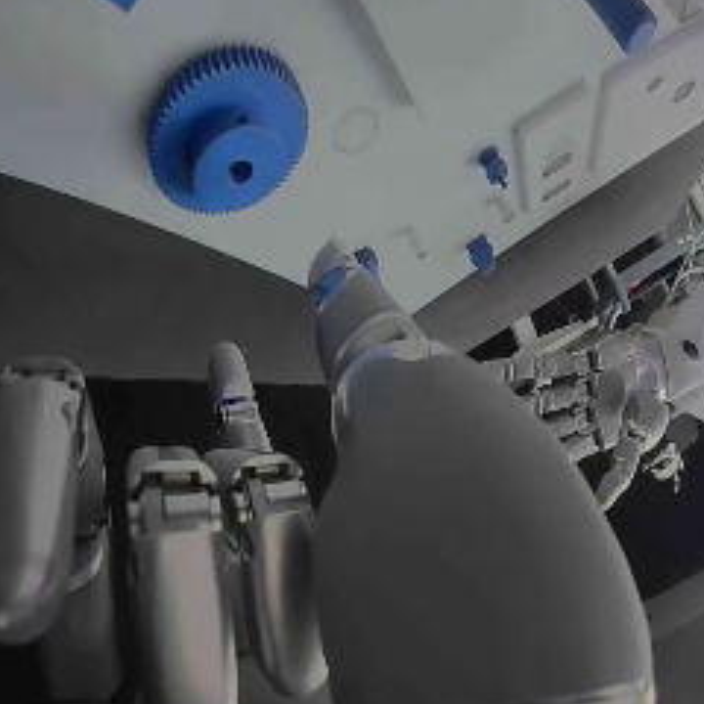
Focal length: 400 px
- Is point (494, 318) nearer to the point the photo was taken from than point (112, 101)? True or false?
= False.
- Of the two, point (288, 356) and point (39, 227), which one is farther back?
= point (288, 356)
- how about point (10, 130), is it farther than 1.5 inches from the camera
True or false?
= True.
